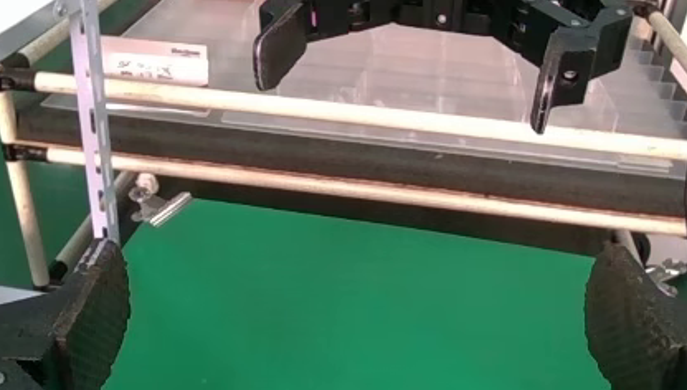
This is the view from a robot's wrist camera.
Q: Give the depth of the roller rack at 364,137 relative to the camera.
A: 1.006 m
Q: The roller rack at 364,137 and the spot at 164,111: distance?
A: 0.288 m
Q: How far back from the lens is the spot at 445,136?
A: 1.002 m
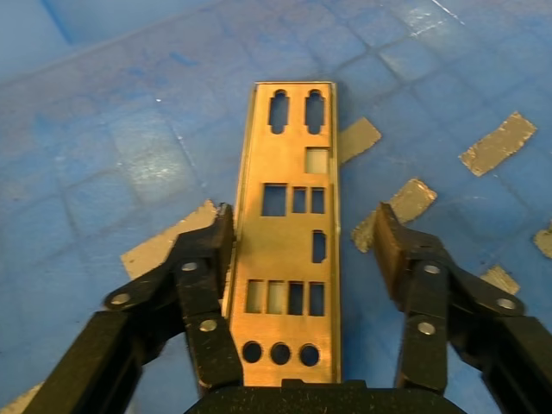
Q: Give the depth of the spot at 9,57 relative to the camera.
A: 0.245 m
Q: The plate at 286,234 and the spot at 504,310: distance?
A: 0.100 m
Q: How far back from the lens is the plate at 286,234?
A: 0.182 m
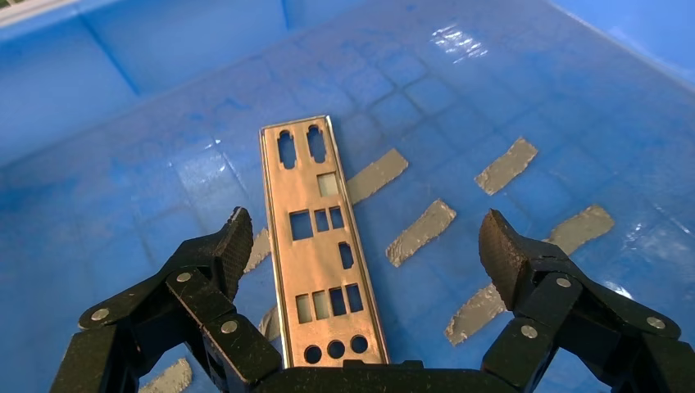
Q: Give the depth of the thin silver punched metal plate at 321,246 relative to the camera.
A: 0.214 m
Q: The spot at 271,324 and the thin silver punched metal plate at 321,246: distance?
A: 0.053 m
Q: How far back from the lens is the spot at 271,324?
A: 0.203 m
